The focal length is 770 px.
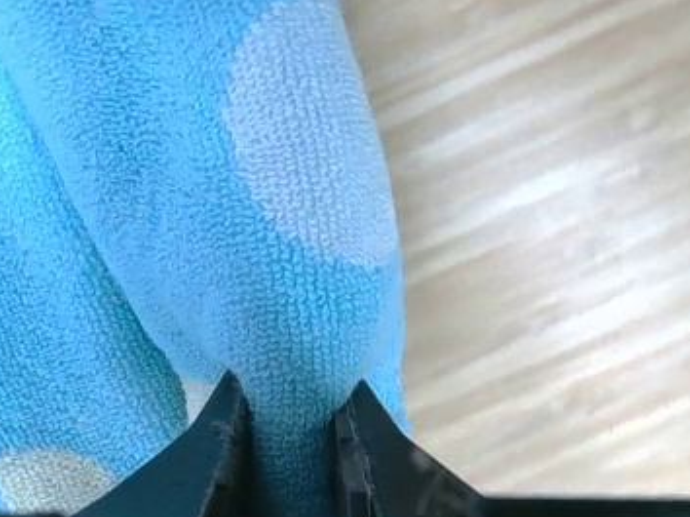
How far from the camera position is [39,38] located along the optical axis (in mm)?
124

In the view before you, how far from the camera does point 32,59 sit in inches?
4.94

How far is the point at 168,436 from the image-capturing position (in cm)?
14.9

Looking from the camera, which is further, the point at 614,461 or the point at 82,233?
the point at 614,461

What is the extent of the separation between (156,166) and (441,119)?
70mm

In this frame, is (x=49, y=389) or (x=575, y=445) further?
(x=575, y=445)

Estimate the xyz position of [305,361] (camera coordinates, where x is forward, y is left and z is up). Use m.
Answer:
(0.118, 0.006, -0.016)

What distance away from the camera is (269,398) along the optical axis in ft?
0.382

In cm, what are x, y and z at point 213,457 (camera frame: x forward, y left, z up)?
(9.9, 1.7, -2.6)

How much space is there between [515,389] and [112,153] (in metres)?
0.105

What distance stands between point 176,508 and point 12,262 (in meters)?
0.082

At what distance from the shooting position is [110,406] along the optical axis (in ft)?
0.483

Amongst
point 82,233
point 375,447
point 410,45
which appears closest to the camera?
point 375,447

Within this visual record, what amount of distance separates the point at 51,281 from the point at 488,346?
0.095 m

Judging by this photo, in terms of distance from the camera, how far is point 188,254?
121mm

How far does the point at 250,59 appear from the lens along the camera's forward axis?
119mm

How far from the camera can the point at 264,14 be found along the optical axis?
12.0 centimetres

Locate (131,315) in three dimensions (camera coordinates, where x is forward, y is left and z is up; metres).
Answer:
(0.145, 0.041, -0.011)

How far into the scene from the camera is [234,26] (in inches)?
4.69

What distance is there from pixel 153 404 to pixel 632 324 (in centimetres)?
10.8

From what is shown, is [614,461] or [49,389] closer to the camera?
[49,389]

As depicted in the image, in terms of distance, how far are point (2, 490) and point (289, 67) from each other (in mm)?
102

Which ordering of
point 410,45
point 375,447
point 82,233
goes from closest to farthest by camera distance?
point 375,447 < point 82,233 < point 410,45
